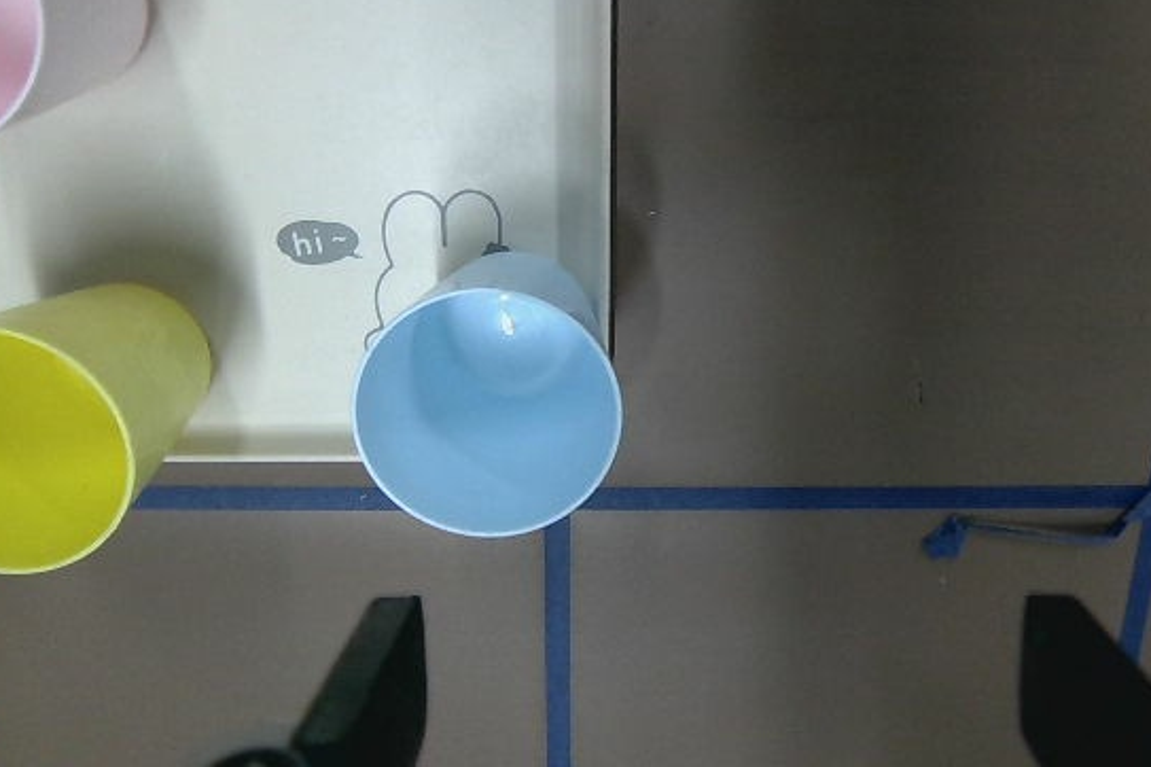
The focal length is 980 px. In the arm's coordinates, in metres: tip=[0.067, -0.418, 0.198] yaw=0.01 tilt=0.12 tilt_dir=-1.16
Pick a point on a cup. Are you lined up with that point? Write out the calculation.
Cup: pixel (92, 376)
Spot straight below the gripper: (666, 295)
Gap right in the image: about -0.163 m
Gap up in the image: about 0.005 m (as if seen from straight overhead; perspective puts the point's pixel below the landing spot)
Image right, in the arm's axes = (cos(yaw), sin(yaw)) = (cos(0.01), sin(0.01)) = (1.000, 0.010)
Image up, in the arm's axes = (-sin(yaw), cos(yaw)) = (-0.010, 1.000)
Move = gap right * image right + gap up * image up = -0.163 * (1.000, 0.010) + 0.005 * (-0.010, 1.000) = (-0.163, 0.003) m
Goal = tip + move = (0.067, -0.418) + (-0.163, 0.003) = (-0.096, -0.415) m
Length of the move = sqrt((-0.163)^2 + 0.003^2) = 0.163 m
Lined up (within 0.02 m)? 0.163 >= 0.02, so no
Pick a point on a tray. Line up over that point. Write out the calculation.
Tray: pixel (361, 98)
Spot straight below the gripper: (666, 295)
Gap right in the image: about -0.103 m
Gap up in the image: about 0.074 m
Image right, in the arm's axes = (cos(yaw), sin(yaw)) = (cos(0.01), sin(0.01)) = (1.000, 0.010)
Image up, in the arm's axes = (-sin(yaw), cos(yaw)) = (-0.010, 1.000)
Move = gap right * image right + gap up * image up = -0.103 * (1.000, 0.010) + 0.074 * (-0.010, 1.000) = (-0.104, 0.073) m
Goal = tip + move = (0.067, -0.418) + (-0.104, 0.073) = (-0.037, -0.345) m
Length of the move = sqrt((-0.104)^2 + 0.073^2) = 0.127 m
Already lined up (within 0.02 m)? 0.127 >= 0.02, so no
